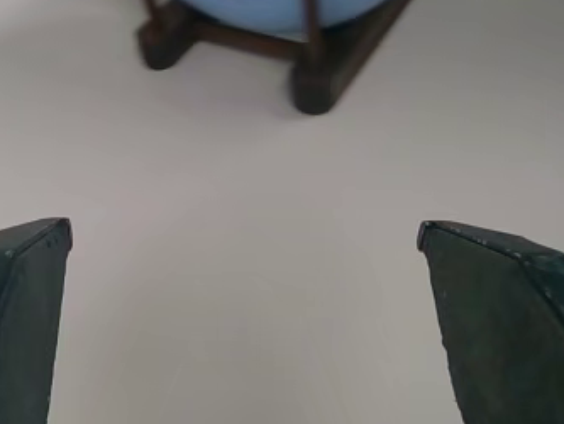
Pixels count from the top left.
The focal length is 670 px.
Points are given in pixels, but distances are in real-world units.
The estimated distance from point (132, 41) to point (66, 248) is 28.8 cm.
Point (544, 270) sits 8.0 cm from the camera.
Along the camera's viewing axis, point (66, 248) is 10.0 cm out.
